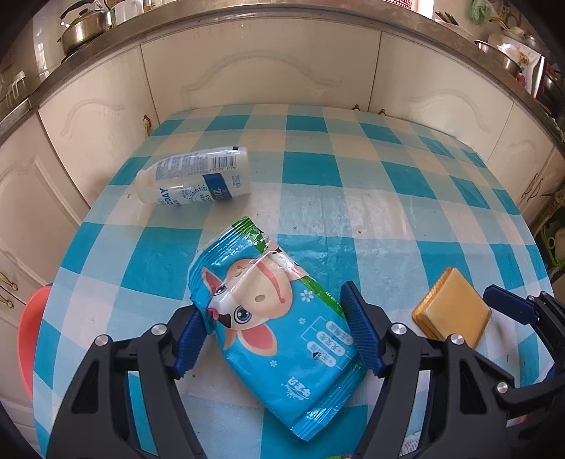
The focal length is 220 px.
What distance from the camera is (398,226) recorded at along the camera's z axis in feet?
0.525

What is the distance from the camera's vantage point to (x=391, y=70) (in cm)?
25.6

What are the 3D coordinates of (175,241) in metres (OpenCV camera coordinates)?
(-0.078, 0.008, 0.149)

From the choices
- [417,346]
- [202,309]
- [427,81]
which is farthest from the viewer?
[427,81]

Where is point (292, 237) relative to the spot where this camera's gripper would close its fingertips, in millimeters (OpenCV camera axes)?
(9, -30, 22)

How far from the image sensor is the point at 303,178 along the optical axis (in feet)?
0.636

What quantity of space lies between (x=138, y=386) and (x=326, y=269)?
0.142 meters

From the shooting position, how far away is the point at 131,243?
0.147 metres

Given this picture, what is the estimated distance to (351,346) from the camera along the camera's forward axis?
9.0 centimetres

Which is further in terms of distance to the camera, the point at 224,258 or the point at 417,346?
the point at 224,258

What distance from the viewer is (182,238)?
151 mm

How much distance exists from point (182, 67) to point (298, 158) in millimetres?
275

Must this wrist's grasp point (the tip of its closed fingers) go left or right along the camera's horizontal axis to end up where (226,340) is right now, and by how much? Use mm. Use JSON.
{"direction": "left", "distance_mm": 25}

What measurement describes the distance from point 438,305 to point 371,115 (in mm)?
328

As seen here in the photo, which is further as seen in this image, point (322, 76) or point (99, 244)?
point (322, 76)

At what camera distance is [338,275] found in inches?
5.26

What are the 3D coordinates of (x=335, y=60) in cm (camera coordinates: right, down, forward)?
(9.1, -27.3, 25.9)

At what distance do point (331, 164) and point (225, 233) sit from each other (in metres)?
0.138

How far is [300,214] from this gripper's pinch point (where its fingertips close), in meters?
0.062

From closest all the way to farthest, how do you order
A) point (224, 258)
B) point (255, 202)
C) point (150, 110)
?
point (224, 258) → point (255, 202) → point (150, 110)

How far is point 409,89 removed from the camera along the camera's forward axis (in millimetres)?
277

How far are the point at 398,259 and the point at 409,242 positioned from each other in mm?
22

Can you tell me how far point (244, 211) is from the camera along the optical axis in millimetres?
168

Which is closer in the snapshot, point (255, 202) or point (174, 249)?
point (174, 249)

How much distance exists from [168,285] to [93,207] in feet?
0.511

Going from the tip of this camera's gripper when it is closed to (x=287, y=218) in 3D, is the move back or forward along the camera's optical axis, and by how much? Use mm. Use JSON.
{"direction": "forward", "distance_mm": 33}

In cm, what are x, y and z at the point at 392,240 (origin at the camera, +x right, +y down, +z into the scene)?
(8.7, 0.7, 15.1)
